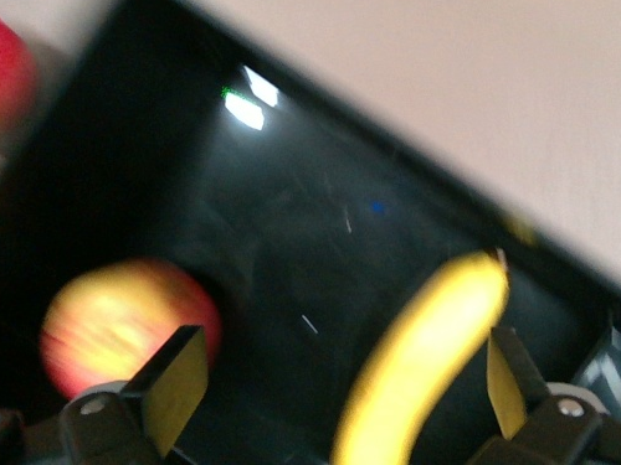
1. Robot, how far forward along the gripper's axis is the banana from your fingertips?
roughly 0.06 m
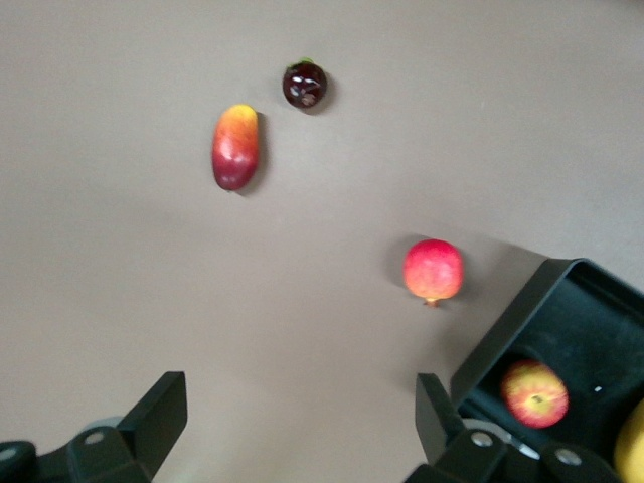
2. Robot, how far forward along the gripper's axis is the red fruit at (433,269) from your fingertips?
roughly 0.31 m
